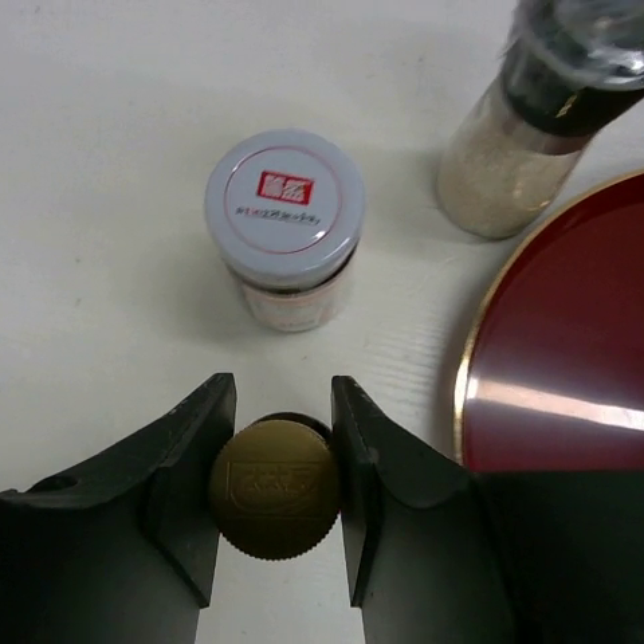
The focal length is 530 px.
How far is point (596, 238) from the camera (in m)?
0.29
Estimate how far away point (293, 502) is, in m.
0.10
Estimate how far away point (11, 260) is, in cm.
29.7
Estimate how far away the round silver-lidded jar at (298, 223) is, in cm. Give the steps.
Physical size ≈ 6.0 cm
Endpoints: (224, 261), (364, 191)
Apparent size = sqrt((364 - 224)^2 + (261 - 191)^2) = 157 px
Depth = focal length * physical size / apparent size = 530 * 6.0 / 157 = 20.3 cm
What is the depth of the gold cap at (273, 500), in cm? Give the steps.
Physical size ≈ 2.7 cm
Endpoints: (273, 419), (273, 558)
Apparent size = 558 - 419 = 139 px
Depth = focal length * physical size / apparent size = 530 * 2.7 / 139 = 10.3 cm
